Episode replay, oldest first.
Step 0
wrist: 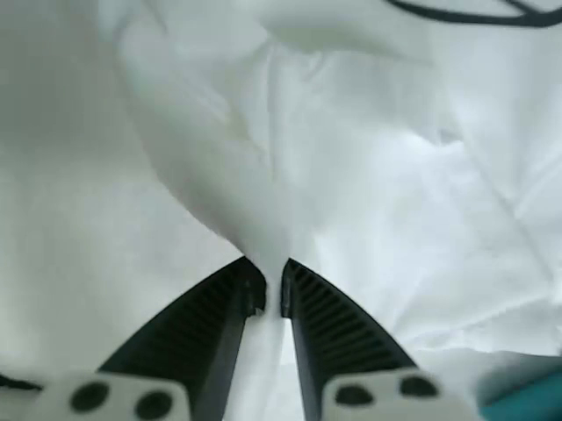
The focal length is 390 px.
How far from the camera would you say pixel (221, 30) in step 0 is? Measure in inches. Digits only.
4.9
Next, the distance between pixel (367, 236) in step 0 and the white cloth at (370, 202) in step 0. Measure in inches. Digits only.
0.6
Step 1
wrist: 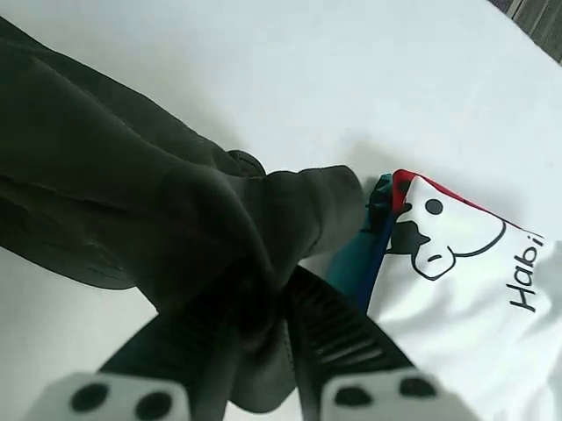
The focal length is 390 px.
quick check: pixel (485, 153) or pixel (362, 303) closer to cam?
pixel (362, 303)
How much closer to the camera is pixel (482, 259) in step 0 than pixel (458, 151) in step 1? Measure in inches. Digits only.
6.8
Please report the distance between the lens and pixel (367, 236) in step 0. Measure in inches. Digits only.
6.0
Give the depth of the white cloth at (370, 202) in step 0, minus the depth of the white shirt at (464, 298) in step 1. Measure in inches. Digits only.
-3.5
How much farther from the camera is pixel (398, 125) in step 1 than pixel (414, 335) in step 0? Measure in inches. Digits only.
6.1
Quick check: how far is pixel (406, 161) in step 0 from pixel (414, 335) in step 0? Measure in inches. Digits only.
2.9
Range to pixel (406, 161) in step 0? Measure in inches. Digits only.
5.6
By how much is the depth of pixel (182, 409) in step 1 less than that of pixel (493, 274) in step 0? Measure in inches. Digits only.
3.5
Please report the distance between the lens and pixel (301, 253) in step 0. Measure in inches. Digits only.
5.9
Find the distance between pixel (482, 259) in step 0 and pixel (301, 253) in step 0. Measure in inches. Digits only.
2.8
